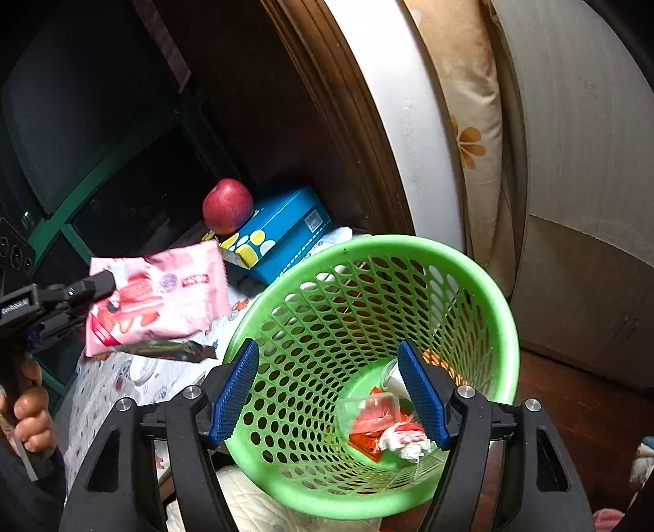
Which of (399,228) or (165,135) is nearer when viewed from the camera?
(399,228)

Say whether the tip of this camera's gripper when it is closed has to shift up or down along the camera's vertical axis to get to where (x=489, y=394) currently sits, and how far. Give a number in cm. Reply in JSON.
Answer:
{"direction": "down", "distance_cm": 4.2}

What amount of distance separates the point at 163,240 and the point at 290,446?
871 mm

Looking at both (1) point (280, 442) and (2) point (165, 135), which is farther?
(2) point (165, 135)

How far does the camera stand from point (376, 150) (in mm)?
306

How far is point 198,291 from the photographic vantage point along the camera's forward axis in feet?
0.50

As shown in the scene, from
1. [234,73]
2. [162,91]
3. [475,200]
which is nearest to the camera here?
[234,73]

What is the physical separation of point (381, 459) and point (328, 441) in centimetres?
8.8

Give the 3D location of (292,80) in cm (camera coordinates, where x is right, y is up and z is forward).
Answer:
(-4.1, 23.8, 23.3)

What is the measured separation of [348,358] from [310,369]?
0.07 meters

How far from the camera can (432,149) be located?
0.44 m

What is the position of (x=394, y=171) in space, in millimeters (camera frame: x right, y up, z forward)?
(102, 159, 342)

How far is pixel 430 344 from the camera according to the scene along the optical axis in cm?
32.4

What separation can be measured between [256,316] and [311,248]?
16.8 centimetres

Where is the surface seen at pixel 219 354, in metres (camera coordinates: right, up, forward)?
(-0.151, -0.107, 0.323)

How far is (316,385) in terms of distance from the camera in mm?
339

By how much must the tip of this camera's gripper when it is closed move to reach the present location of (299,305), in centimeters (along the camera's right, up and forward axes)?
(-3.4, 0.3, 17.9)

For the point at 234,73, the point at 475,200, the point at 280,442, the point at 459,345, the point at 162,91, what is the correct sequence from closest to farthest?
the point at 280,442
the point at 459,345
the point at 234,73
the point at 475,200
the point at 162,91

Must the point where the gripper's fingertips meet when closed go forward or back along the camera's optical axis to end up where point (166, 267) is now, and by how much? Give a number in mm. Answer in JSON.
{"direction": "forward", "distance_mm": 24}

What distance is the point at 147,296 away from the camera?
13.8 cm

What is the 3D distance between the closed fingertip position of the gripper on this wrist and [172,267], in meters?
0.12

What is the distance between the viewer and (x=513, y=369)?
0.12m

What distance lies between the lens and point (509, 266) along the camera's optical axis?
67.2 cm

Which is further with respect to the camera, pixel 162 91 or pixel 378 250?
pixel 162 91

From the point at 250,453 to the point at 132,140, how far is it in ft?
3.16

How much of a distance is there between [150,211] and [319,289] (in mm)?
805

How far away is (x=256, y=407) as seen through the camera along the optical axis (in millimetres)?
232
